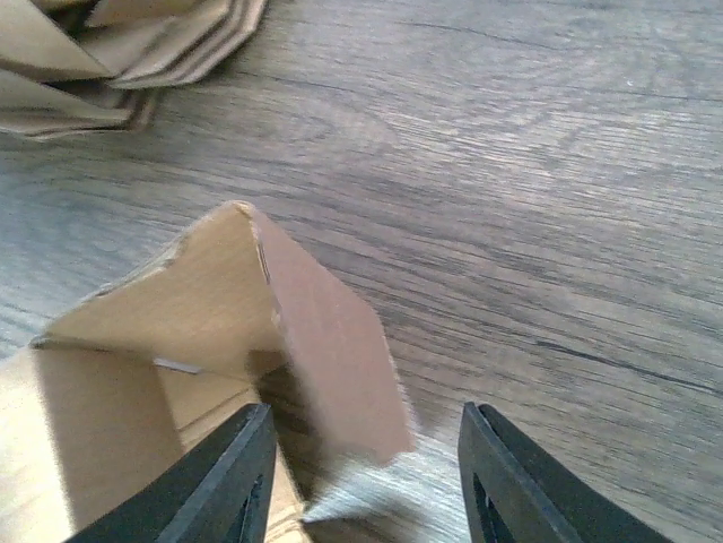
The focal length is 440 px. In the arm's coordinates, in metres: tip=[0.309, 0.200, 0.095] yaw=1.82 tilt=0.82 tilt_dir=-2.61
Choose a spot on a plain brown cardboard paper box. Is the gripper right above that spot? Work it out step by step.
Plain brown cardboard paper box: at (98, 419)
Where the gripper would land: (428, 428)
Error right in the image ≈ -0.072 m
Error up in the image ≈ 0.003 m
Image right, in the arm's axes = (cos(yaw), sin(yaw)) = (cos(1.82), sin(1.82)) = (-0.247, 0.969)
Image up, in the arm's axes = (-sin(yaw), cos(yaw)) = (-0.969, -0.247)
Move = error right × image right + error up × image up = -0.072 × (-0.247, 0.969) + 0.003 × (-0.969, -0.247) = (0.015, -0.071) m
Goal = tip + move = (0.309, 0.200) + (0.015, -0.071) = (0.324, 0.129) m
Length of the move = √(0.015² + (-0.071)²) = 0.073 m
Lined up (within 0.02 m)? 0.073 ≥ 0.02, so no
